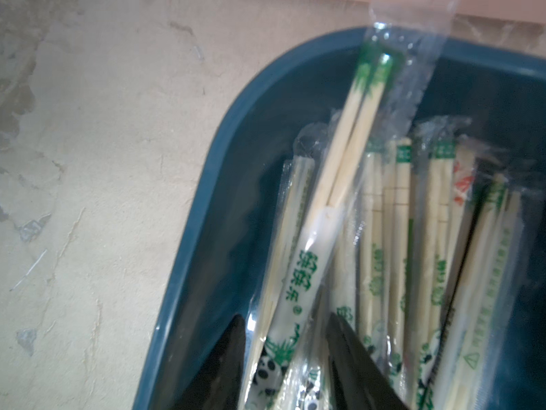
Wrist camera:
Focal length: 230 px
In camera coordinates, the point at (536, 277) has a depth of 98 millimetres.
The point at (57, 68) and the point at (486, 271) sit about 282 millimetres from each other.
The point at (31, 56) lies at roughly 174 millimetres from the camera.
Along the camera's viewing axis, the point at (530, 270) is 100 millimetres out.
